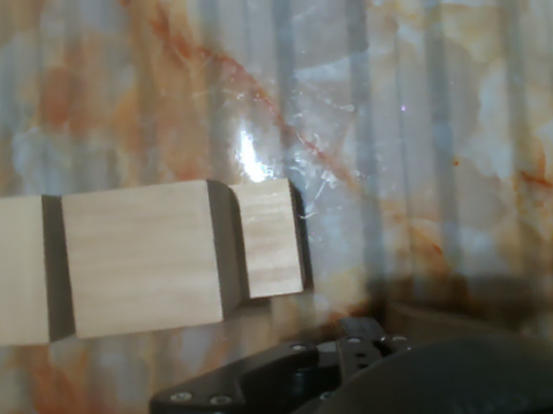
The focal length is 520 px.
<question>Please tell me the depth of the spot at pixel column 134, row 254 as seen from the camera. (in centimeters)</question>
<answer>20.9 cm.</answer>
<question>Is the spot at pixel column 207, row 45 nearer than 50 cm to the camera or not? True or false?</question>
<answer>True.</answer>
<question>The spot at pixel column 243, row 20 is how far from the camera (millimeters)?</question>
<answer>327 mm.</answer>
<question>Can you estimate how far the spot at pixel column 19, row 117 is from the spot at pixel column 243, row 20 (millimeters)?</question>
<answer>158 mm.</answer>
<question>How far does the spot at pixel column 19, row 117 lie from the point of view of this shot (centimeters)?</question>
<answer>33.6 cm.</answer>
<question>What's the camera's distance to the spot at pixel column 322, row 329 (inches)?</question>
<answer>12.5 in.</answer>
